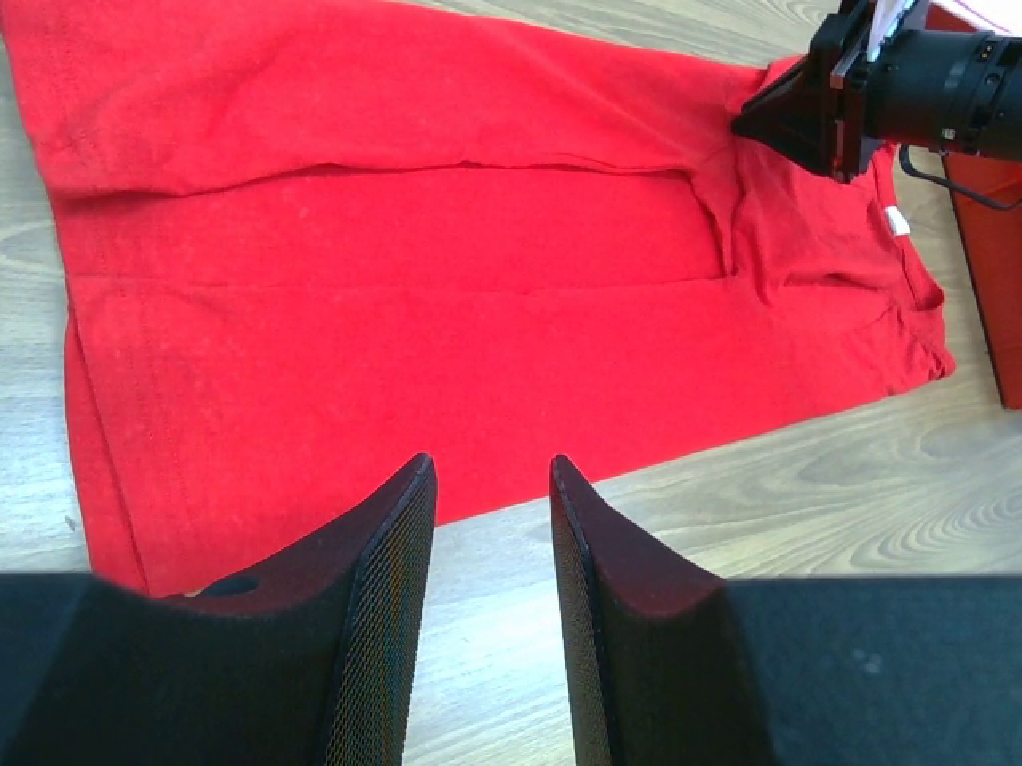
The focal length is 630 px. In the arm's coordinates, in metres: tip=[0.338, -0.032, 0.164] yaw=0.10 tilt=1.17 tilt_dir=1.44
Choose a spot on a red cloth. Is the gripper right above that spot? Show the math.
Red cloth: at (368, 235)
Where the gripper would land: (343, 502)
Error right in the picture ~ 0.004 m
Error up in the picture ~ 0.127 m
Picture right, in the arm's axes = (cos(yaw), sin(yaw)) = (cos(0.10), sin(0.10)) = (0.995, 0.100)
Picture up, in the arm's axes = (-sin(yaw), cos(yaw)) = (-0.100, 0.995)
Move = error right * picture right + error up * picture up = 0.004 * (0.995, 0.100) + 0.127 * (-0.100, 0.995) = (-0.009, 0.127) m
Target = tip + move = (0.338, -0.032) + (-0.009, 0.127) = (0.329, 0.095) m
Length of the move = sqrt((-0.009)**2 + 0.127**2) = 0.127 m
Lined up (within 0.02 m)? 0.127 >= 0.02, so no
